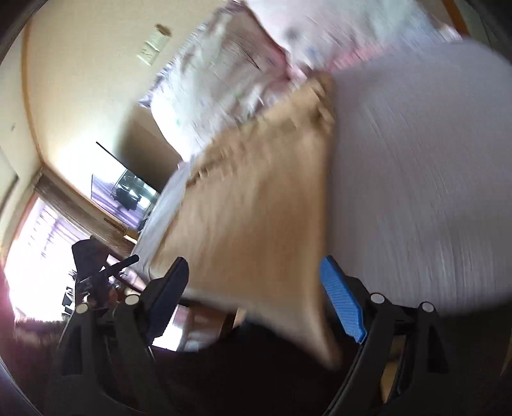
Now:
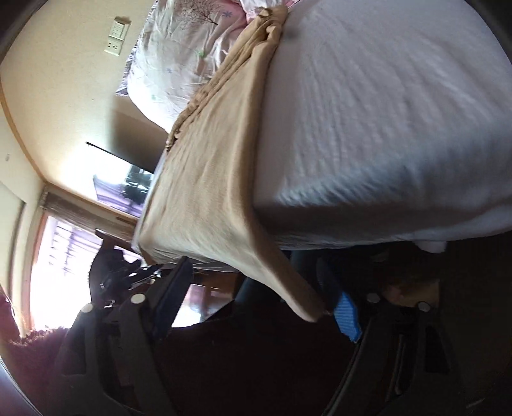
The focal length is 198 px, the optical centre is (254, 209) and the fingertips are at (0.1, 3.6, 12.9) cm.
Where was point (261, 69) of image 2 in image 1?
[324, 168]
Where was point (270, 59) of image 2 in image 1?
[330, 158]
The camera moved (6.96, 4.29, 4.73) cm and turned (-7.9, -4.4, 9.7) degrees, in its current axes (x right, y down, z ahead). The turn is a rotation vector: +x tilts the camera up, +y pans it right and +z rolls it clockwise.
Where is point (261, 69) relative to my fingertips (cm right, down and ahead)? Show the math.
In image 1: (324, 168)
Lens distortion: large, but it has little effect on this depth
Without the rotation = (324, 168) rotated by (7.9, 4.4, -9.7) degrees = (334, 123)
Parallax in x = 334 − 261 = 73 px
Pixels from centre = 334 − 254 = 80 px
Depth = (focal length × move right − pixels from centre × move ahead) / parallax = (198 × 6.96 − 80 × 4.73) / 73 = (1378.08 − 378.4) / 73 = 999.68 / 73 = 13.7 cm
Right of the camera ≈ 0.6 cm
Down from the camera ≈ -11.8 cm
Offset = (right, down, depth) − fingertips = (0.6, -11.8, 13.7) − (0.1, 3.6, 12.9) = (0.5, -15.4, 0.8) cm
Between the fingers? no
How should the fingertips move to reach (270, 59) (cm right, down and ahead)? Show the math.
In image 1: (330, 158)
Lens distortion: large, but it has little effect on this depth
Without the rotation = (330, 158) rotated by (7.9, 4.4, -9.7) degrees = (339, 111)
Parallax in x = 339 − 270 = 69 px
Pixels from centre = 339 − 254 = 85 px
Depth = (focal length × move right − pixels from centre × move ahead) / parallax = (198 × 6.96 − 85 × 4.73) / 69 = (1378.08 − 402.05) / 69 = 976.03 / 69 = 14.1 cm
Right of the camera ≈ 1.5 cm
Down from the camera ≈ -13.6 cm
Offset = (right, down, depth) − fingertips = (1.5, -13.6, 14.1) − (0.1, 3.6, 12.9) = (1.4, -17.2, 1.2) cm
Between the fingers? no
